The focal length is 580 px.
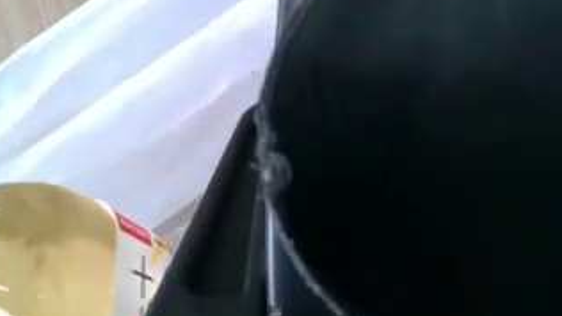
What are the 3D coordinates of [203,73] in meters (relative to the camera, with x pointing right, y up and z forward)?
(-0.033, 0.036, 0.251)

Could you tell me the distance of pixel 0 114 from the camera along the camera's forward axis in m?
0.240

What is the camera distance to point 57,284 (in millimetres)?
136

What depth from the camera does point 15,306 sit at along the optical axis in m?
0.131

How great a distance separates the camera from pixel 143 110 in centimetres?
25.5

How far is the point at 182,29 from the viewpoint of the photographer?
0.235 metres

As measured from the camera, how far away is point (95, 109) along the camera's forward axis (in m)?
0.247

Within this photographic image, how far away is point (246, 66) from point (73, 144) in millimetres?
81

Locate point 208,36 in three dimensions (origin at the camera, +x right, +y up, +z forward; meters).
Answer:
(-0.029, 0.050, 0.240)

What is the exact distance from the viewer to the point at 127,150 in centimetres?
26.4

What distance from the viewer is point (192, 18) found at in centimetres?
23.3

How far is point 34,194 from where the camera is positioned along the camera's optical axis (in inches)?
5.72

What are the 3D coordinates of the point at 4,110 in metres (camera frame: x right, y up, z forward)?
(-0.110, 0.019, 0.240)
